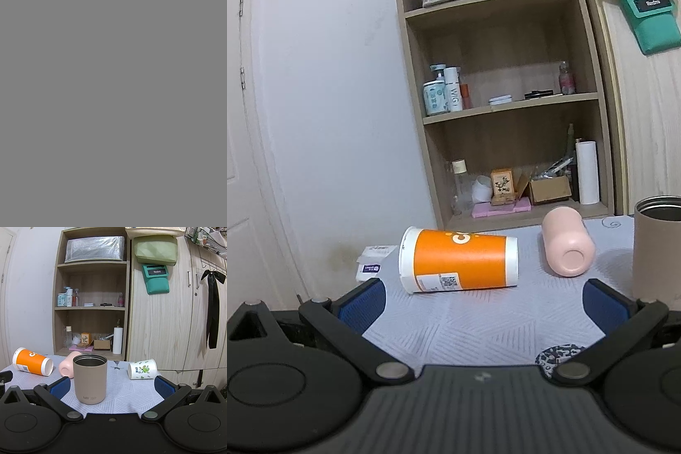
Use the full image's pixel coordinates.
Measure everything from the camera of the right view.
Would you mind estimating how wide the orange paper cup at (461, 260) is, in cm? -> 7 cm
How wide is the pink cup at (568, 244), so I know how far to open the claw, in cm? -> 6 cm
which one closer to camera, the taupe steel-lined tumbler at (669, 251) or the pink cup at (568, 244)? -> the taupe steel-lined tumbler
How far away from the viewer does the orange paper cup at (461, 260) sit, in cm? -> 35 cm
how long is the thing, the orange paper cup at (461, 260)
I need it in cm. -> 14 cm
